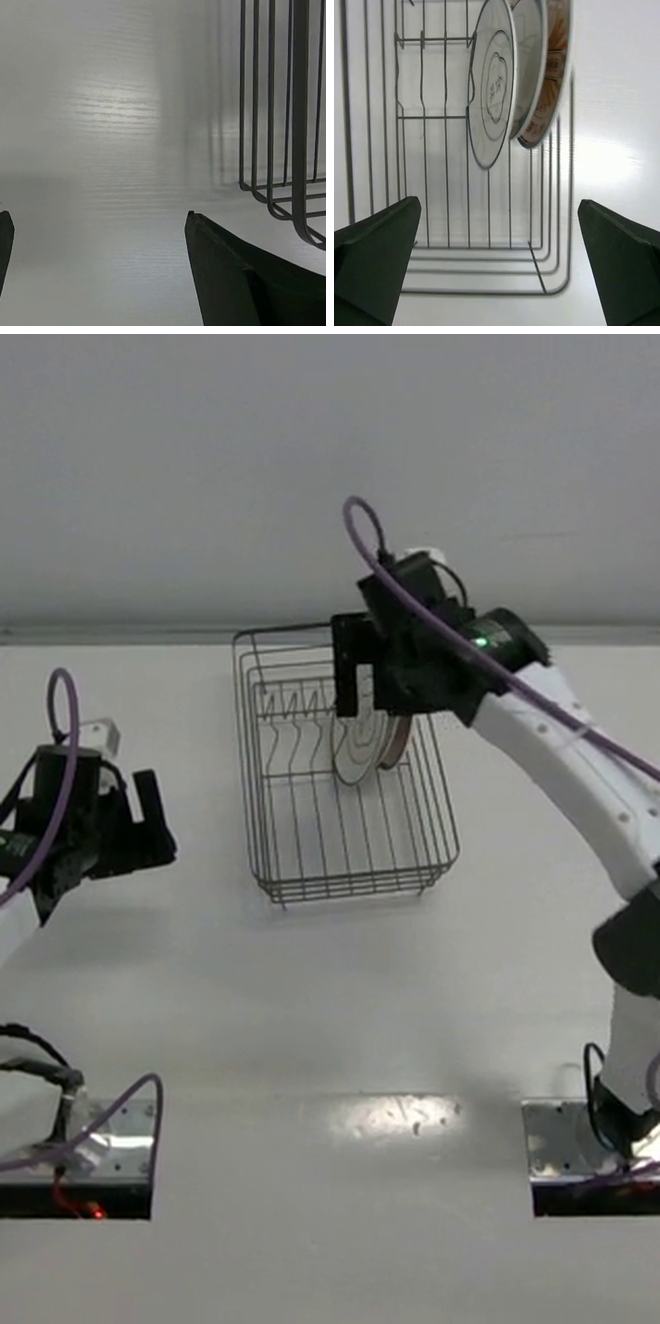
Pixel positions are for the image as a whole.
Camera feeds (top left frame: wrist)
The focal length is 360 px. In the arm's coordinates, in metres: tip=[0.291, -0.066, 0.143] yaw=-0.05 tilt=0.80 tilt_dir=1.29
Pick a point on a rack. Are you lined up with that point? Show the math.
Rack: at (296, 92)
Spot straight below the gripper: (63, 182)
Gap right in the picture: about 0.113 m
Gap up in the picture: about 0.057 m
Picture right, in the arm's axes = (cos(yaw), sin(yaw)) = (cos(-0.05), sin(-0.05)) = (0.999, -0.050)
Picture up, in the arm's axes = (-sin(yaw), cos(yaw)) = (0.050, 0.999)
Move = gap right * picture right + gap up * picture up = 0.113 * (0.999, -0.050) + 0.057 * (0.050, 0.999) = (0.116, 0.051) m
Goal = tip + move = (0.291, -0.066) + (0.116, 0.051) = (0.407, -0.015) m
Distance to move = sqrt(0.116^2 + 0.051^2) = 0.127 m
Lined up (within 0.02 m)? 0.127 >= 0.02, so no
